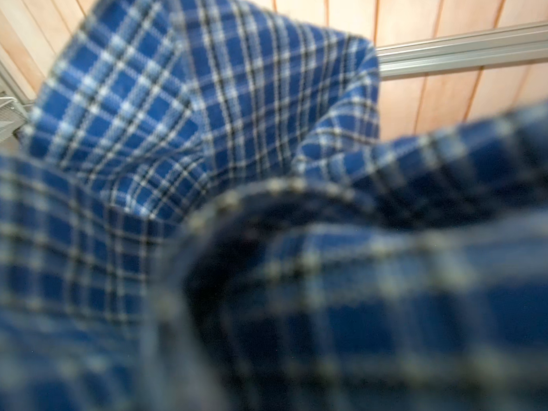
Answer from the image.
Does pixel [447, 2] lie beyond 200mm of the camera? Return a boolean.
=> True
Does pixel [419, 4] lie beyond 100mm of the camera? Return a boolean.
=> True
Does pixel [384, 21] lie beyond 200mm of the camera? Return a boolean.
=> True
